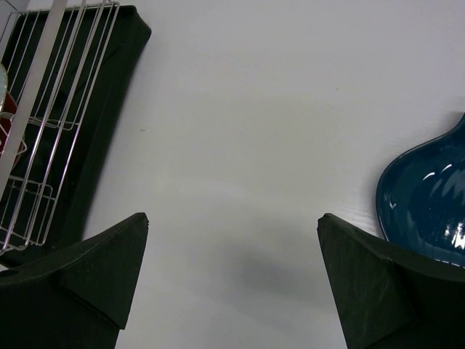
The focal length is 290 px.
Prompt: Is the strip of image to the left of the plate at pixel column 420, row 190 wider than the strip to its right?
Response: yes

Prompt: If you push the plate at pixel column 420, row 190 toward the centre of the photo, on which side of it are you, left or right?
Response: right

